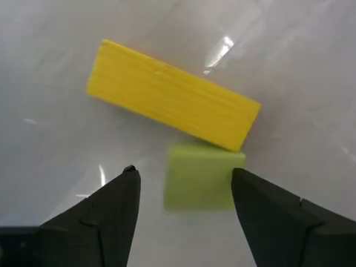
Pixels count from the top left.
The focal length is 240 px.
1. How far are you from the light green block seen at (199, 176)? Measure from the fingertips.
around 0.6 cm
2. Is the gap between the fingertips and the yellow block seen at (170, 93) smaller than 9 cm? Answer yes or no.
yes
